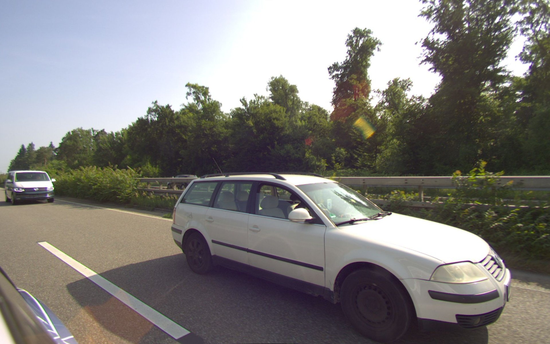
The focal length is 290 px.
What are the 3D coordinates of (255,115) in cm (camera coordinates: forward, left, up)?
(4759, 261, 889)

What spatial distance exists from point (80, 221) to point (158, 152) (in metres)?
52.7

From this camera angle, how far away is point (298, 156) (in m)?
40.4

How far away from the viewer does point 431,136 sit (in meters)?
32.9

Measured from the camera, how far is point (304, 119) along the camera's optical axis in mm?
56863

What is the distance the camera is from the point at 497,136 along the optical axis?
28169 mm

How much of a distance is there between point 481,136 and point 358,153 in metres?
15.9

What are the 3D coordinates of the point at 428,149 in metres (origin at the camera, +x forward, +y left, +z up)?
(32.11, -17.74, 2.30)

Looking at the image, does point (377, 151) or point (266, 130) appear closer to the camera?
point (377, 151)

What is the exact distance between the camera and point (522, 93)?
163 feet

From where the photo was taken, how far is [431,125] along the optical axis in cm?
3266

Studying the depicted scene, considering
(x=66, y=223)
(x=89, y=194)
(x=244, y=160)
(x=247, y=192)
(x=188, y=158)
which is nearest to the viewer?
(x=247, y=192)

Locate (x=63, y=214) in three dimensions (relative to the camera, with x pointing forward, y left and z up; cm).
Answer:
(1177, 852, -173)

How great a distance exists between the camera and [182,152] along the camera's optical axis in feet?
183

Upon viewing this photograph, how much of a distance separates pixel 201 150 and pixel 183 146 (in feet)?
38.0

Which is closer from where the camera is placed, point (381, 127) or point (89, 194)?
point (89, 194)

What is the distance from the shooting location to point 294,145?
43985 millimetres

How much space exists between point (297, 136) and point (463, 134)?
22518 mm

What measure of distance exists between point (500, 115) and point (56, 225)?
1381 inches

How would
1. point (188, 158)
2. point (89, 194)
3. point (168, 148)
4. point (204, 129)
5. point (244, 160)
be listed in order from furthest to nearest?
point (168, 148)
point (188, 158)
point (204, 129)
point (244, 160)
point (89, 194)

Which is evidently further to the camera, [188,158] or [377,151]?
[188,158]

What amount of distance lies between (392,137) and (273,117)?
59.4 ft

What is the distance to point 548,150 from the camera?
919 inches
